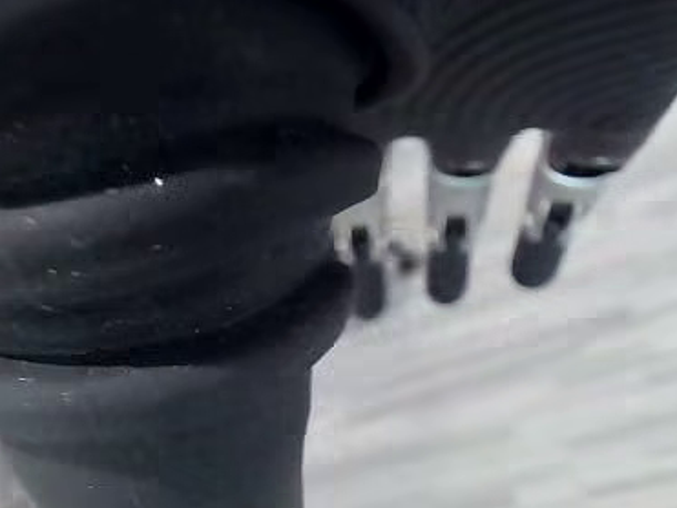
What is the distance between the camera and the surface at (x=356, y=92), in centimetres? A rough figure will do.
8 centimetres.
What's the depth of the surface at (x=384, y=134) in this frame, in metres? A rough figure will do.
0.10 metres.
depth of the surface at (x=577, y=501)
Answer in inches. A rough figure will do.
24 inches.
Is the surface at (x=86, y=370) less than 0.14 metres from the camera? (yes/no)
Yes.
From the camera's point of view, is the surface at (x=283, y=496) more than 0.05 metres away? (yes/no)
Yes.
